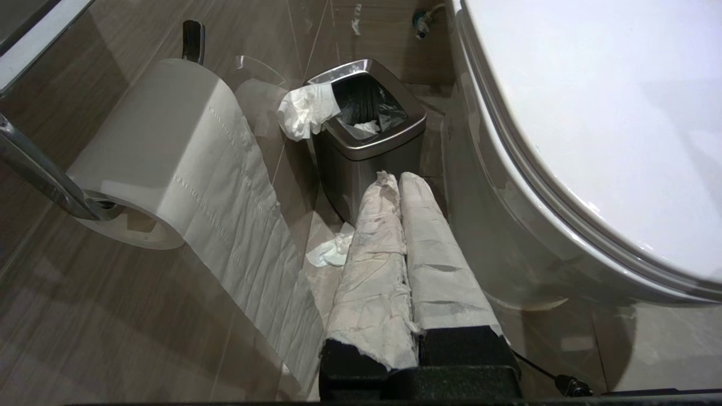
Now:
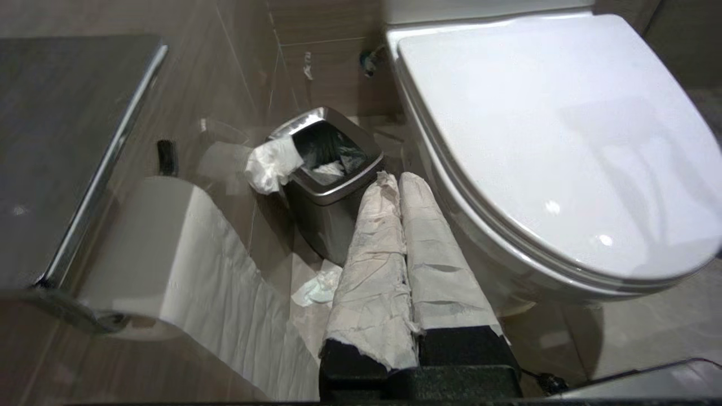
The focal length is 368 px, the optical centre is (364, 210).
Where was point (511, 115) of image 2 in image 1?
[585, 82]
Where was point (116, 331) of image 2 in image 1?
[105, 222]
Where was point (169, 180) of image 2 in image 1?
[192, 64]
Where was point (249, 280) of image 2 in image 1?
[267, 210]
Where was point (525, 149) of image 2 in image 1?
[596, 120]
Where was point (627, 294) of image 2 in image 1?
[699, 299]
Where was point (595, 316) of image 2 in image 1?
[627, 326]
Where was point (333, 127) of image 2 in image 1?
[376, 82]
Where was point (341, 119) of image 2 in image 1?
[386, 74]
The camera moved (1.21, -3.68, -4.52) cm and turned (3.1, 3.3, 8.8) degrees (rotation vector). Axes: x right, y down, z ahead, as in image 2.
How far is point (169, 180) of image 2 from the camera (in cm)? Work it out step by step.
Same point in image 1: (192, 64)
Lens distortion: small
With the camera's turn undone = (192, 64) rotated by (-3.1, -3.3, -8.8) degrees = (150, 112)
Shift in y = 112 - 180 = -68 px
Pixels from centre = 112 - 210 = -98 px
Depth = (focal length * move down - pixels from centre * move ahead) / shift = (368 * (-3.68) - (-98) * (-4.52)) / (-68) = (-1354.24 - 442.96) / (-68) = -1797.2 / (-68) = 26.4 cm
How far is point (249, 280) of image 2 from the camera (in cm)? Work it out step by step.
Same point in image 1: (267, 210)
Lens distortion: small
With the camera's turn undone = (267, 210) rotated by (-3.1, -3.3, -8.8) degrees = (246, 247)
Shift in y = 247 - 280 = -33 px
Pixels from centre = 247 - 210 = 37 px
Depth = (focal length * move down - pixels from centre * move ahead) / shift = (368 * (-3.68) - 37 * (-4.52)) / (-33) = (-1354.24 - (-167.24)) / (-33) = -1187 / (-33) = 36.0 cm
